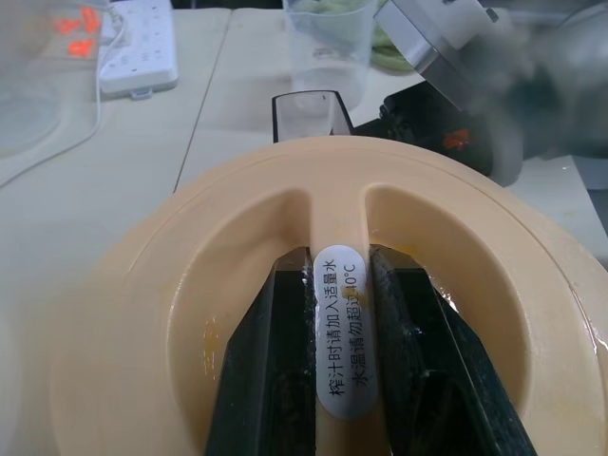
How much distance separates the camera from the cream lid @ x=339, y=209? Reply in plain English.
=> The range from the camera to the cream lid @ x=339, y=209 is 10.2 centimeters.
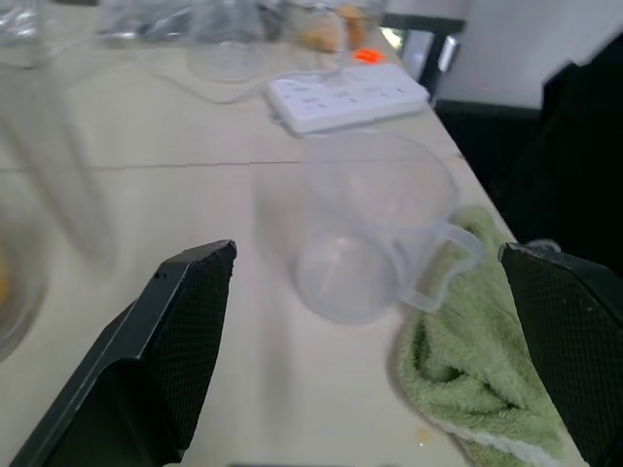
How much distance separates the camera from the green cloth @ x=478, y=369? Reply in plain English.
=> The range from the camera to the green cloth @ x=478, y=369 is 23.1 centimeters.
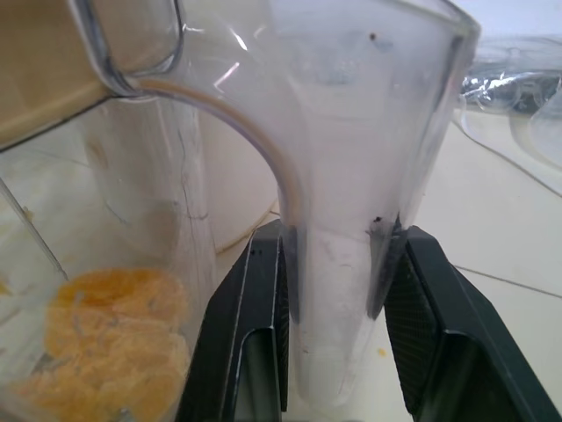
How much distance separates the camera from pixel x=425, y=393? Reply in plain English.
=> The range from the camera to pixel x=425, y=393 is 6.4 centimeters.
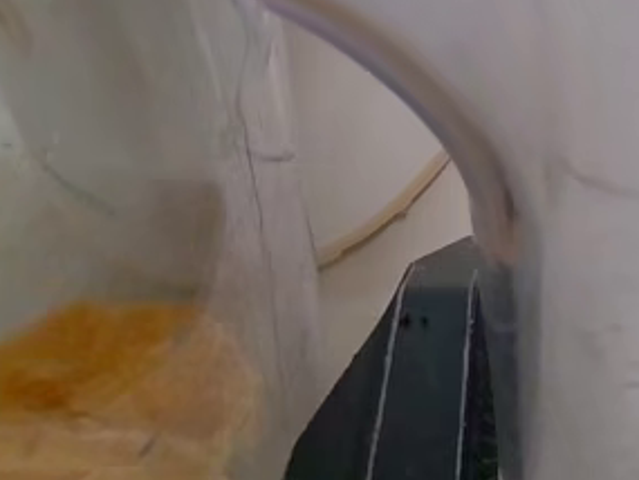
How much distance separates the camera from pixel x=418, y=440? Reply in plain English.
=> The range from the camera to pixel x=418, y=440 is 6.4 centimeters.
